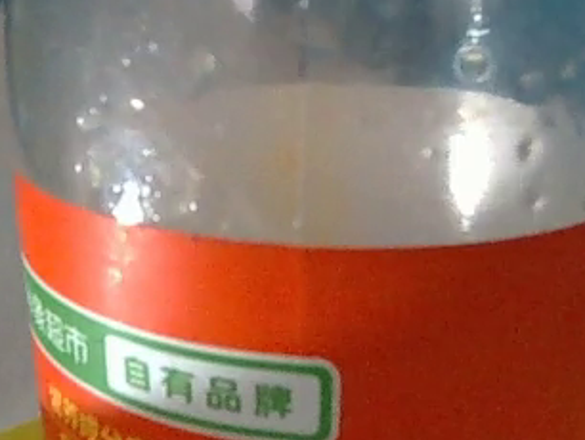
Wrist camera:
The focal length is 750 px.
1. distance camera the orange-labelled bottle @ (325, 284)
From where the picture was taken, the orange-labelled bottle @ (325, 284) is about 51 mm away.
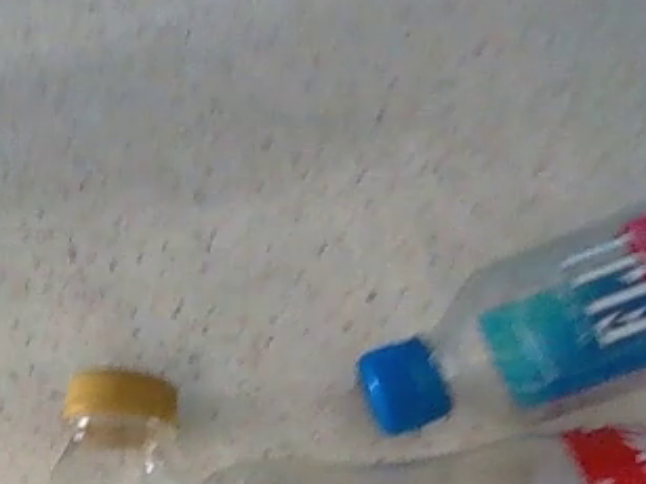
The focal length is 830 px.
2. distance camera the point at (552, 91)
From where the picture was taken, the point at (552, 91) is about 366 mm away.
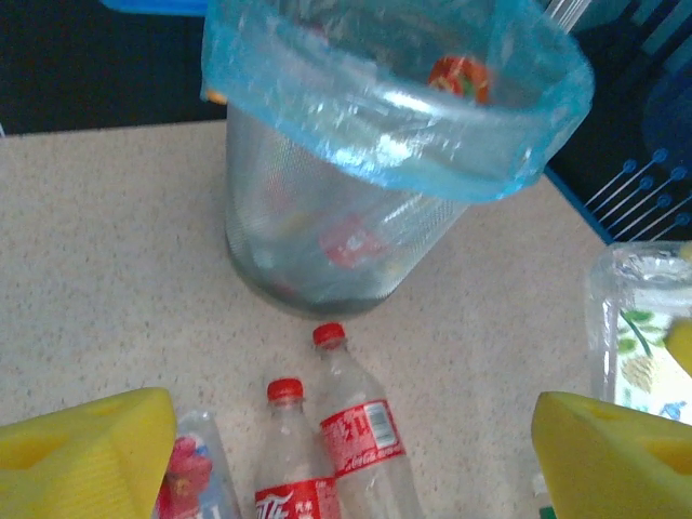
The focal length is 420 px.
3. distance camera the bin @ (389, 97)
From where the picture was taken, the bin @ (389, 97) is about 207 mm away.
